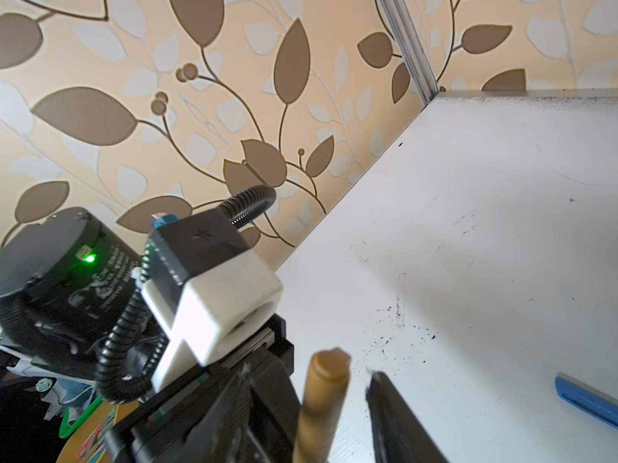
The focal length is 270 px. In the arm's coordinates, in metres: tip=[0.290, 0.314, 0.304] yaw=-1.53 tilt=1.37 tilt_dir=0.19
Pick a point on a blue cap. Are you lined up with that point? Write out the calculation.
Blue cap: pixel (600, 411)
Going straight down, the gripper lands: below the image
Gap right in the image ~ 0.113 m
Gap up in the image ~ 0.040 m
Image right, in the arm's axes = (cos(yaw), sin(yaw)) = (cos(-1.53), sin(-1.53)) = (0.041, -0.999)
Image up, in the arm's axes = (-sin(yaw), cos(yaw)) = (0.999, 0.041)
Move = gap right * image right + gap up * image up = 0.113 * (0.041, -0.999) + 0.040 * (0.999, 0.041) = (0.045, -0.111) m
New position = tip + move = (0.290, 0.314) + (0.045, -0.111) = (0.335, 0.203) m
Distance to move = sqrt(0.045**2 + (-0.111)**2) = 0.120 m
Lined up (within 0.02 m)? 0.120 >= 0.02, so no
